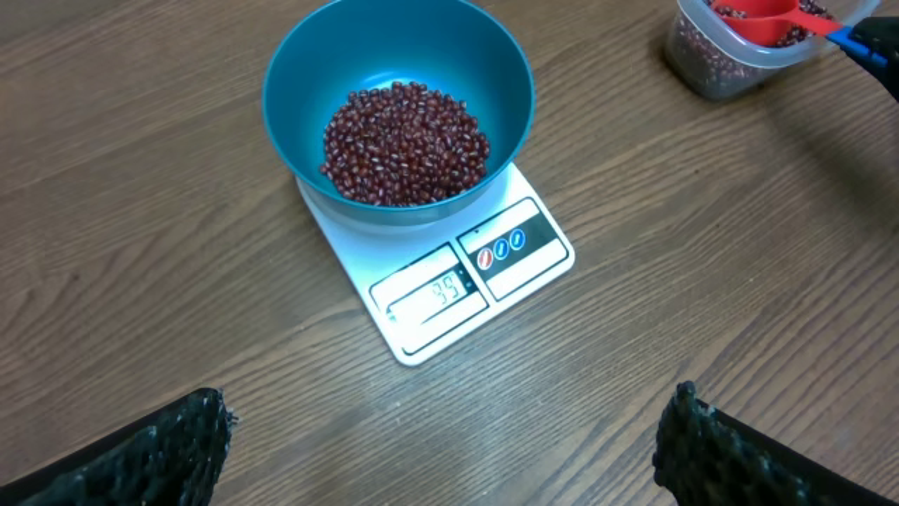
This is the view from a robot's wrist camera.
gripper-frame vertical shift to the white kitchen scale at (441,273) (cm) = down: 8.5
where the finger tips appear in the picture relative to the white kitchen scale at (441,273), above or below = below
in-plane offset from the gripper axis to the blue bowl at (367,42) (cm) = left: 6.2 / up: 6.4
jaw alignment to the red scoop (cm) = right: 25.1 / up: 7.4
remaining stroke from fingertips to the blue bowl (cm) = 29.7
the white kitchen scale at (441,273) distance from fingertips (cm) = 23.3
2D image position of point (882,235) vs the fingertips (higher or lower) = higher
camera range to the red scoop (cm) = 36.6
